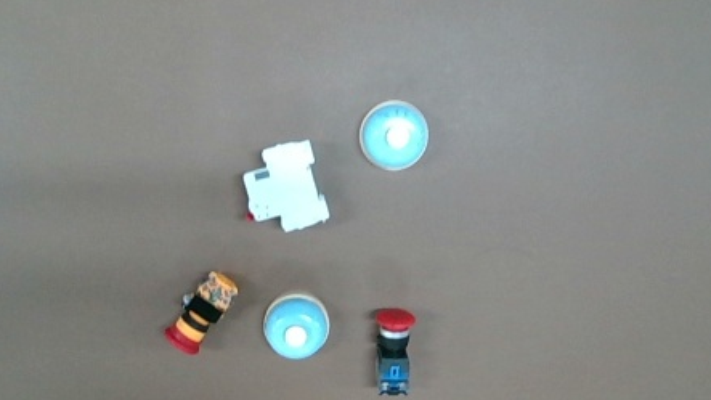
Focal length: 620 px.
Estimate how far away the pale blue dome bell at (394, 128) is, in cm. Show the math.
Actual size ≈ 6.3 cm
Opposite edges: (394, 100), (394, 169)
Size in pixels = 169 − 100 = 69 px
Depth = focal length × actual size / size in pixels = 620 × 6.3 / 69 = 56.6 cm
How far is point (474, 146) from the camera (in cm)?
59.9
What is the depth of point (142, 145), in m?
0.58
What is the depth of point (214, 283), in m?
0.58
